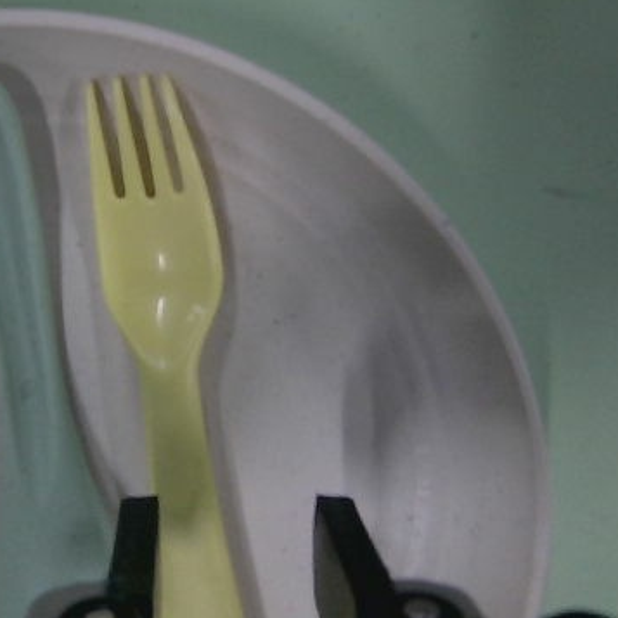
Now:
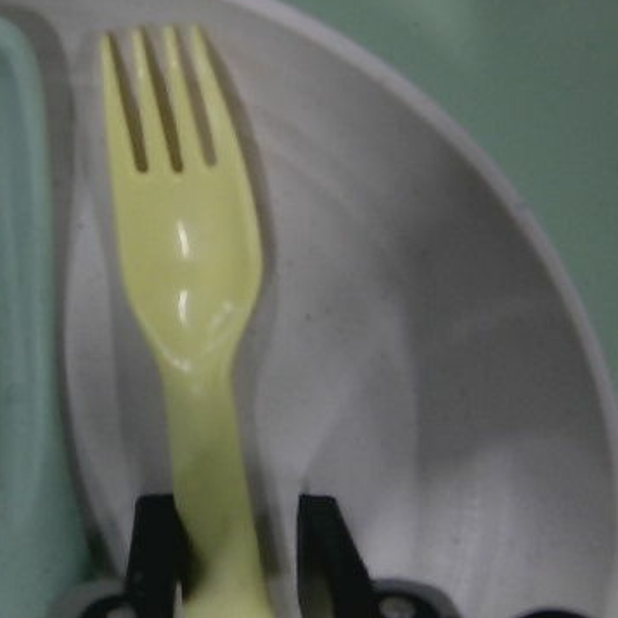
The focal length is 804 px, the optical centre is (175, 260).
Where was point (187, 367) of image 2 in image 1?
[162, 365]
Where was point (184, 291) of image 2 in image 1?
[161, 298]
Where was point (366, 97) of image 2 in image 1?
[314, 134]
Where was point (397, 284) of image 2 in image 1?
[351, 292]
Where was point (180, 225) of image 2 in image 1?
[155, 242]
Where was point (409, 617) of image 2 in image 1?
on the gripper
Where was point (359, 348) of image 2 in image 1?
[320, 349]
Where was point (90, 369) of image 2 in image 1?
[86, 369]
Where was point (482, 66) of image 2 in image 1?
[421, 103]
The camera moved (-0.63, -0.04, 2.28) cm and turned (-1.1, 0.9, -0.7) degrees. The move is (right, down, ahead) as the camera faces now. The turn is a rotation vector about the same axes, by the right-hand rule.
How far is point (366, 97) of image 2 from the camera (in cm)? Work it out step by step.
Match in image 1: (314, 134)
Lens distortion: small
With the camera's turn undone = (314, 134) rotated by (1.1, -0.9, 0.7) degrees = (303, 120)
Shift in x = 303 - 366 = -63 px
Pixels from centre = 303 - 175 = 128 px
Depth = (focal length * move right - pixels from centre * move ahead) / shift = (804 * (-0.63) - 128 * 2.28) / (-63) = (-506.52 - 291.84) / (-63) = -798.36 / (-63) = 12.7 cm
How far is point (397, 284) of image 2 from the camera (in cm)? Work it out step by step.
Match in image 1: (351, 292)
Lens distortion: small
With the camera's turn undone = (351, 292) rotated by (1.1, -0.9, 0.7) degrees = (337, 279)
Shift in x = 337 - 397 = -60 px
Pixels from centre = 337 - 175 = 162 px
Depth = (focal length * move right - pixels from centre * move ahead) / shift = (804 * (-0.63) - 162 * 2.28) / (-60) = (-506.52 - 369.36) / (-60) = -875.88 / (-60) = 14.6 cm
